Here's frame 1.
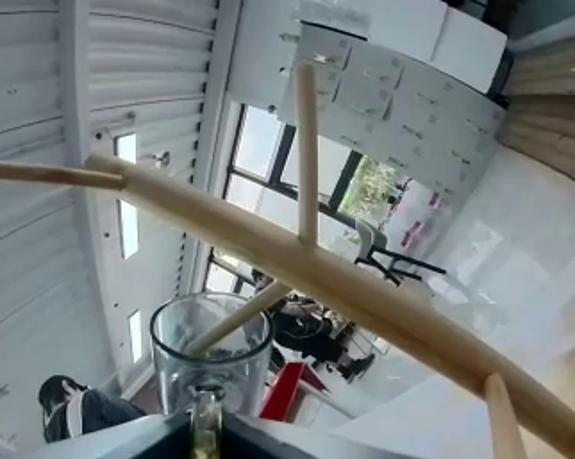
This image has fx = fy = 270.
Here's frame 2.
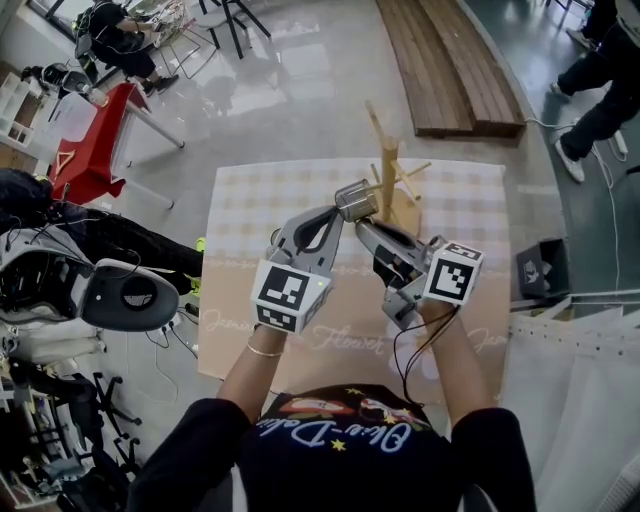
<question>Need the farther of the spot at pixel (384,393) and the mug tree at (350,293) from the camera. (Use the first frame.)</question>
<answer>the spot at pixel (384,393)</answer>
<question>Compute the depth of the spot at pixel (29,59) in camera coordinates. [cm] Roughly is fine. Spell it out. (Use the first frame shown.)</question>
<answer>one hundred eleven centimetres</answer>
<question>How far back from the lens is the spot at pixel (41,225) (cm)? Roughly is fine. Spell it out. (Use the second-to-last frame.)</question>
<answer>one hundred sixty centimetres</answer>
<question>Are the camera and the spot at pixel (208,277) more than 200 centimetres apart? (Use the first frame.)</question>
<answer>yep</answer>
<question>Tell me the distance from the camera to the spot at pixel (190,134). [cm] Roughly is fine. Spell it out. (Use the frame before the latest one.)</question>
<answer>three hundred twenty-one centimetres</answer>
